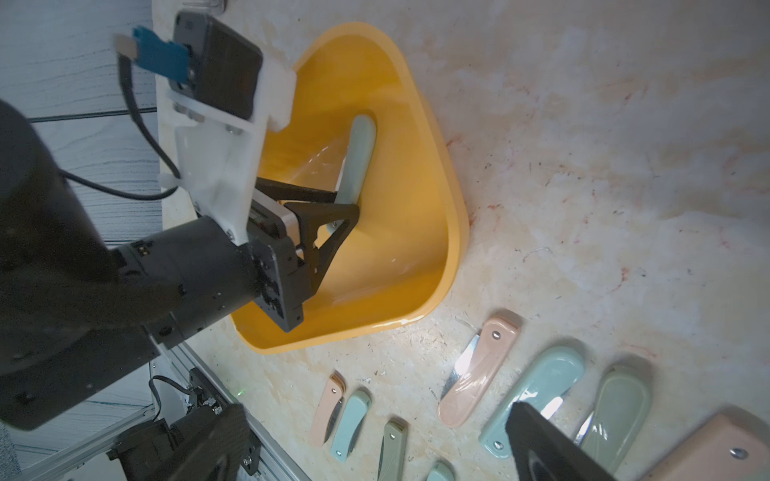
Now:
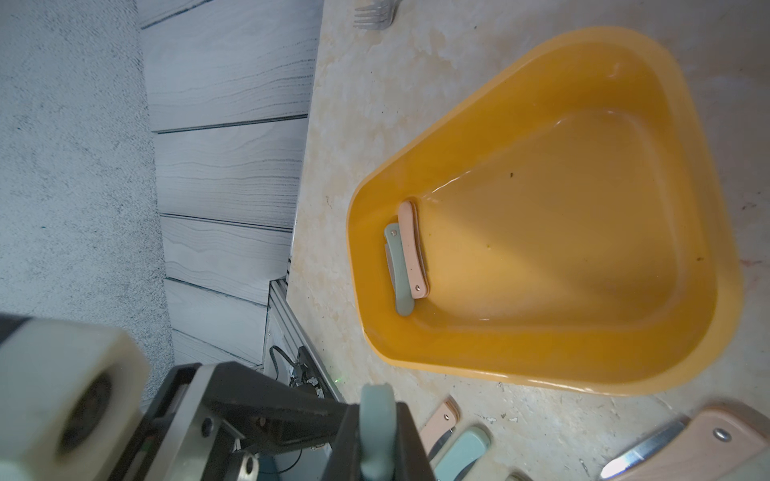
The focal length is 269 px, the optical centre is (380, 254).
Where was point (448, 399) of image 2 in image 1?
[333, 374]
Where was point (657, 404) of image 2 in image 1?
[465, 326]
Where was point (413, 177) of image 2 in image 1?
[263, 167]
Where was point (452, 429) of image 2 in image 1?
[341, 400]
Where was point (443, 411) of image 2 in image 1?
[330, 386]
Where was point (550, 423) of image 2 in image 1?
[407, 366]
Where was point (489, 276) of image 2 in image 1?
[346, 252]
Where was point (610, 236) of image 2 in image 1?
[418, 201]
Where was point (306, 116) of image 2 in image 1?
[154, 109]
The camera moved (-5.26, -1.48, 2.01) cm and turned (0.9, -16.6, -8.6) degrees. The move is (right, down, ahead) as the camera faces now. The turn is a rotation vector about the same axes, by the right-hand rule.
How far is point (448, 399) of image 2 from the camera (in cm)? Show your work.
Same point in image 1: (333, 374)
Lens distortion: small, but non-square pixels can throw off triangulation
Depth by eye ~ 27.6 cm
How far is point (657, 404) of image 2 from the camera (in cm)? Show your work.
Same point in image 1: (465, 326)
Lens distortion: small, but non-square pixels can throw off triangulation
Depth by eye ~ 15.9 cm
